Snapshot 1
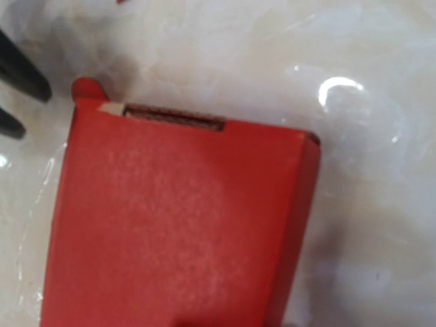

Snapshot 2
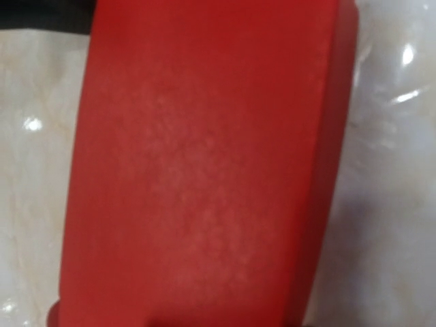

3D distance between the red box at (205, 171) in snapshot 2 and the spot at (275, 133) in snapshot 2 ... 19 mm
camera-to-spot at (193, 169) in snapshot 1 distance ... 94 mm
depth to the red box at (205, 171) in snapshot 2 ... 82 mm
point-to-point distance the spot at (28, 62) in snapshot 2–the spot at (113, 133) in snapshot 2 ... 110 mm
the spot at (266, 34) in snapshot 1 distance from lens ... 116 mm
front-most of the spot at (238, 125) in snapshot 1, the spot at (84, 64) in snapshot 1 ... The spot at (238, 125) in snapshot 1
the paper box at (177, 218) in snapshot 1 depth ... 95 mm
